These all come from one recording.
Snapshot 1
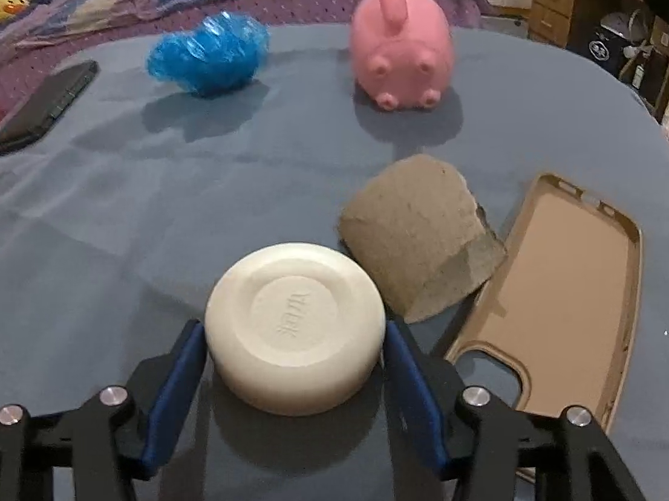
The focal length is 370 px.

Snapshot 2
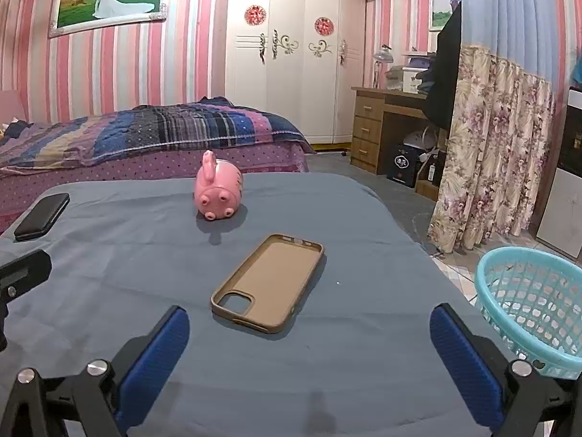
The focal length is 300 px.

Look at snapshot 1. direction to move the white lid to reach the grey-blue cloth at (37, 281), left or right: left
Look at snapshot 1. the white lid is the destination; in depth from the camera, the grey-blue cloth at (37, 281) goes closer
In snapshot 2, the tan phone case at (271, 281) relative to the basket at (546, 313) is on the left.
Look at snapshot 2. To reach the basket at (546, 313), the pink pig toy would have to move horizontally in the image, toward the right.
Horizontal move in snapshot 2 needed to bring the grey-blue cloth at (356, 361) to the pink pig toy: left.
